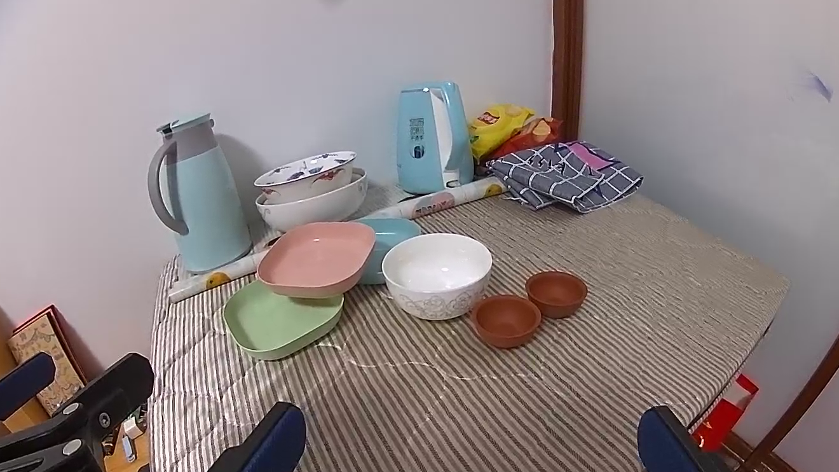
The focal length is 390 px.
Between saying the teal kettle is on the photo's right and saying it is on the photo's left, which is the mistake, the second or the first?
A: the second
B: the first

B

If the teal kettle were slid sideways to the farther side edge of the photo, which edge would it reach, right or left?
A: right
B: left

A

